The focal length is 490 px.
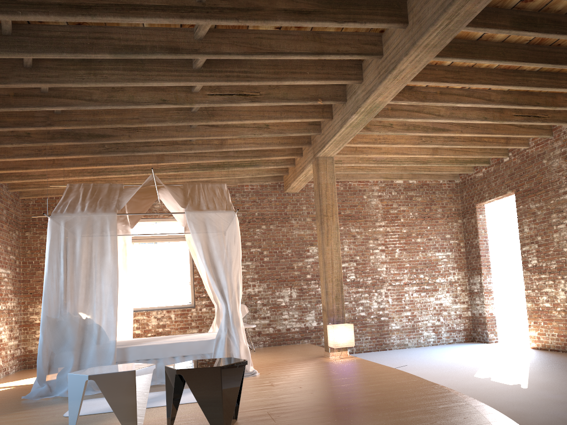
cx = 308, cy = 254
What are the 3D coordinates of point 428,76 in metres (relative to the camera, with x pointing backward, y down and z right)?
(-5.87, -2.15, 1.44)

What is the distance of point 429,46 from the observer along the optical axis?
445 centimetres

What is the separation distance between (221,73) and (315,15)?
138cm

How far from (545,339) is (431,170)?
4.05 m

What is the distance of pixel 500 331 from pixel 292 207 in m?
10.5

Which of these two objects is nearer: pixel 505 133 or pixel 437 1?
pixel 437 1

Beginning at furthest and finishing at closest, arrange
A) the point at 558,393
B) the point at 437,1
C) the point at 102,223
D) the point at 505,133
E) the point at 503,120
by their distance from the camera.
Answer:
the point at 505,133
the point at 503,120
the point at 102,223
the point at 558,393
the point at 437,1

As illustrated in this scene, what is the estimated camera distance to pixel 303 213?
10.3 m

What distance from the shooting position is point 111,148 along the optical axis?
7.13 m

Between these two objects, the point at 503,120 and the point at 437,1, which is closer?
the point at 437,1

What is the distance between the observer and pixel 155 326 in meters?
9.30

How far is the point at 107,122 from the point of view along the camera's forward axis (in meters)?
6.02

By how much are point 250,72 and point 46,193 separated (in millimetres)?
5659

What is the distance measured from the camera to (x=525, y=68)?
6167mm

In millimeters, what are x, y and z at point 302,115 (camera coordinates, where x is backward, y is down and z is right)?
(-6661, -1894, -87)

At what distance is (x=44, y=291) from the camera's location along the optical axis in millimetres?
5615

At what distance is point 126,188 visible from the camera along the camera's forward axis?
6802mm

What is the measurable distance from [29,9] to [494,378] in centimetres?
637

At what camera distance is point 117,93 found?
551 centimetres

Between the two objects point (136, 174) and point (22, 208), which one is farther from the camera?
point (22, 208)

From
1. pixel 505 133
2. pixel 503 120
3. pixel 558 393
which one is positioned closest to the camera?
pixel 558 393

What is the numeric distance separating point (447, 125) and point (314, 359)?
4.27 m

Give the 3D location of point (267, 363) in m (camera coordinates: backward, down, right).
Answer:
(-7.16, 1.60, -0.58)
